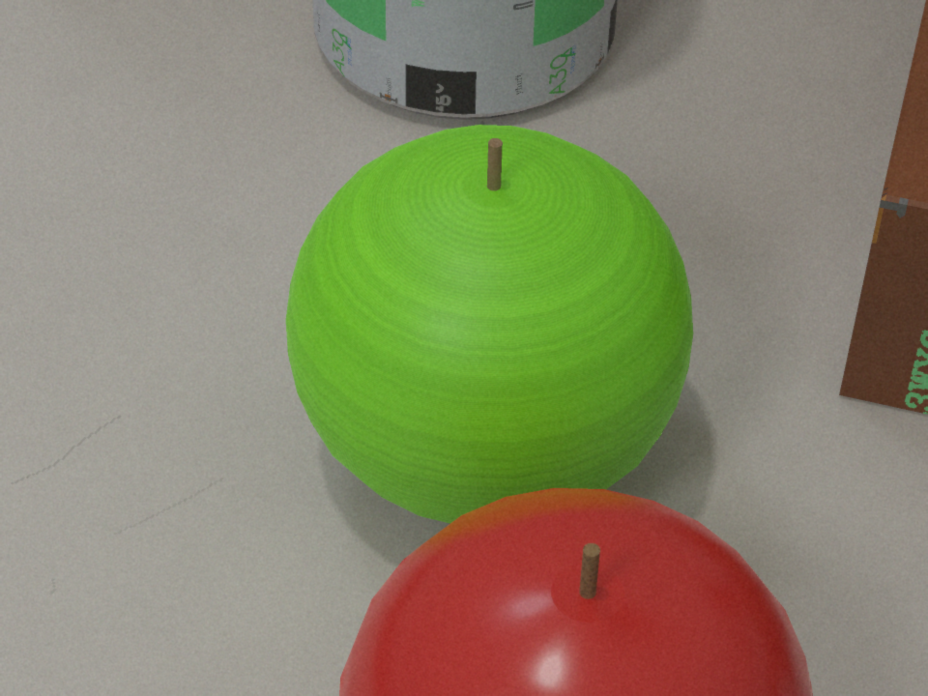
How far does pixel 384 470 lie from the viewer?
0.379m

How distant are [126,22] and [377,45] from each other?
0.075m

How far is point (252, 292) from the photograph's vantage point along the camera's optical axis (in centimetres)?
45.4

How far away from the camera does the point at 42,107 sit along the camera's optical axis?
496mm

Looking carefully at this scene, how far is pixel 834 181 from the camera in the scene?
482mm

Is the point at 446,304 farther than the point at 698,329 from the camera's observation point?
No

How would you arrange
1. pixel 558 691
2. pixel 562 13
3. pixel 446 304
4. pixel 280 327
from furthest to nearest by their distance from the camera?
pixel 562 13 > pixel 280 327 > pixel 446 304 > pixel 558 691

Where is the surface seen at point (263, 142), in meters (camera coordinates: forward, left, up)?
(0.488, 0.047, 0.048)

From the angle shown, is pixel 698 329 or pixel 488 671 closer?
pixel 488 671

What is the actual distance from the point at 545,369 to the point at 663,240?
0.039 m

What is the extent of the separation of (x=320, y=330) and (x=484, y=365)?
1.31 inches

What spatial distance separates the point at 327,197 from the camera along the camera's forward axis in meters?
0.476

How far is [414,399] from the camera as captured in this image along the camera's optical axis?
14.38 inches

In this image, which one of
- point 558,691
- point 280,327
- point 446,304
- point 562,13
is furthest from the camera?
point 562,13

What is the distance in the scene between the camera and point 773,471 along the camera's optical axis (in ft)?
1.382

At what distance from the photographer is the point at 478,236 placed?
0.366 meters

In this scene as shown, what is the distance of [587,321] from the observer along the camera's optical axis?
0.365m

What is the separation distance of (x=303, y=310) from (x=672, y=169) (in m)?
0.133

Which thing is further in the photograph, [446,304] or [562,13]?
[562,13]

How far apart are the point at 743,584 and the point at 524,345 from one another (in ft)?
0.204

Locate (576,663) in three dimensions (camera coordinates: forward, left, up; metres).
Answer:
(0.304, -0.016, -0.046)

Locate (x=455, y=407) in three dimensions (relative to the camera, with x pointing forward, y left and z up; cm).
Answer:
(36.4, 0.1, -1.0)

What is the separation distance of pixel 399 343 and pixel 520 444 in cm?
2.8
